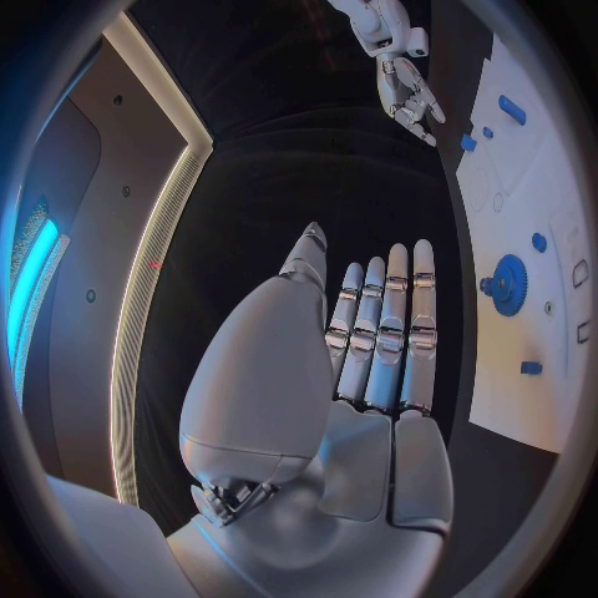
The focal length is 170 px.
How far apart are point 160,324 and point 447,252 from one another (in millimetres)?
1507

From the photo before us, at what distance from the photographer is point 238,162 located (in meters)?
0.985

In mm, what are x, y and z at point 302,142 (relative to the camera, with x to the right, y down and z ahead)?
(7, -713, 819)

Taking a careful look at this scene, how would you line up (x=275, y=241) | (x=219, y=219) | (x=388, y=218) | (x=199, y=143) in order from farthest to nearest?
(x=199, y=143) → (x=219, y=219) → (x=275, y=241) → (x=388, y=218)

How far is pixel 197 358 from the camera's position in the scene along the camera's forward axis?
27.37 inches

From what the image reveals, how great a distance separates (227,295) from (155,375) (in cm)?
70.8

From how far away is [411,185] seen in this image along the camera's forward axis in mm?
558

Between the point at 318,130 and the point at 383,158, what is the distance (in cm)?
43.0

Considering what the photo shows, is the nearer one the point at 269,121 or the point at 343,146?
the point at 343,146

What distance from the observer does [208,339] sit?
69.5 centimetres

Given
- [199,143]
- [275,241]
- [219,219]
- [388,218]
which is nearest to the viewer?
[388,218]

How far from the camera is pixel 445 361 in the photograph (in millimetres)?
396

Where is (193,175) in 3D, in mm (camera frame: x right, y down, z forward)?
(-907, -836, 1126)

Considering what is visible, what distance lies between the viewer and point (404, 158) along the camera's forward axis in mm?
596

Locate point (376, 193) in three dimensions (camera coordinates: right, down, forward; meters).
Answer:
(0.305, -0.337, 0.596)

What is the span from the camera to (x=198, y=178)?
1.156m

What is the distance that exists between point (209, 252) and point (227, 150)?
32.61 inches

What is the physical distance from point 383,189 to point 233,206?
0.765 metres

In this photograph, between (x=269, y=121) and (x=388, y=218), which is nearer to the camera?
(x=388, y=218)

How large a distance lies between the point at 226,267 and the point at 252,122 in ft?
3.566

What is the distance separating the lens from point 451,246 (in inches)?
18.10

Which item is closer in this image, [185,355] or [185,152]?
[185,355]

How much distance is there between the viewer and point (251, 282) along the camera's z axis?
0.686 meters
